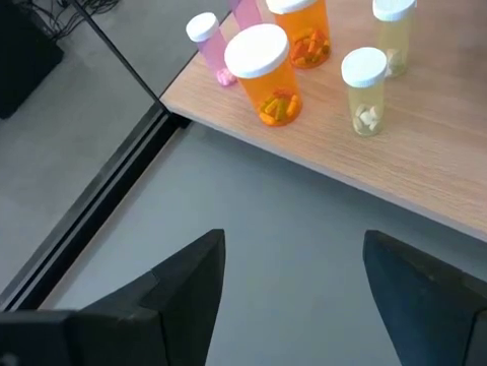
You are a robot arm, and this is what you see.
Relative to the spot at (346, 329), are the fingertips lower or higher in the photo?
Higher
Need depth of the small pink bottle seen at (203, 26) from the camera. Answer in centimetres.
26.1 cm
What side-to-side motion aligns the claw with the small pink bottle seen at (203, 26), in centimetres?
Left: 6.0 cm
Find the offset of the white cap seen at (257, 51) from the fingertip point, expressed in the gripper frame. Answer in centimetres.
Left: 1.6 cm; up: 6.5 cm; forward: 14.2 cm
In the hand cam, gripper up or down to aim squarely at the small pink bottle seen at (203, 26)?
Up
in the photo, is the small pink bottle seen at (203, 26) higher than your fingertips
Yes
